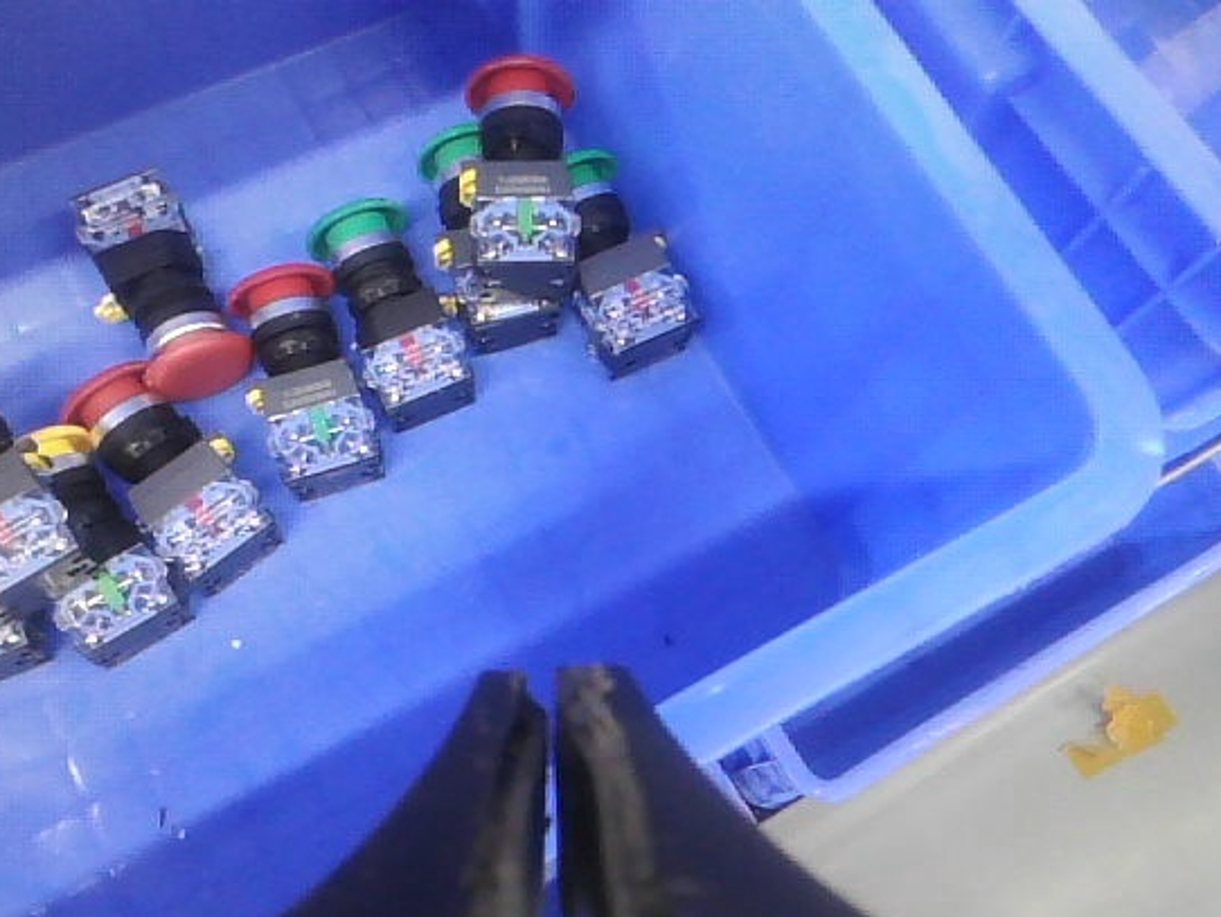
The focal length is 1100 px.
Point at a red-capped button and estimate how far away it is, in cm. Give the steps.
Pixel: (512, 73)
Edge pixels: (466, 84), (572, 79)
Size in pixels = √((572 - 466)² + (84 - 79)²) = 106 px
Actual size ≈ 3.7 cm
Distance from the camera = focal length × actual size / size in pixels = 1100 × 3.7 / 106 = 38.4 cm
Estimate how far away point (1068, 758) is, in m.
1.184
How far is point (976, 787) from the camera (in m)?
1.169
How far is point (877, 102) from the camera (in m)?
0.268
